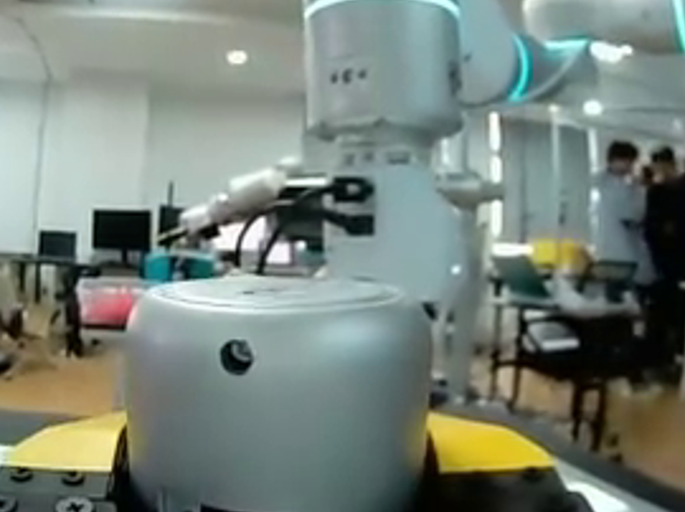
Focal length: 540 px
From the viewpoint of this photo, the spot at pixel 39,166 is 4.3 metres away.
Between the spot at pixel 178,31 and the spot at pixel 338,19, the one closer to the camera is the spot at pixel 338,19.
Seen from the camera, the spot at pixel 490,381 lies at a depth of 2.5 metres.
